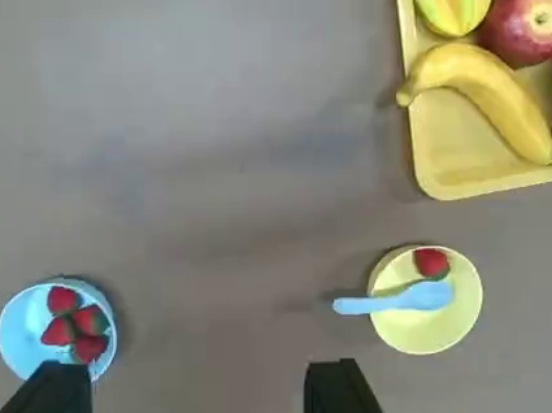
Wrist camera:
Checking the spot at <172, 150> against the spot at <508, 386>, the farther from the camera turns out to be the spot at <508, 386>.
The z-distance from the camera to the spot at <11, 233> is 0.511 m.
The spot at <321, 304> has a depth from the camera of 0.570 m.
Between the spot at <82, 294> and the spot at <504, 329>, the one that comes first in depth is the spot at <82, 294>.
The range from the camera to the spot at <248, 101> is 0.514 m.
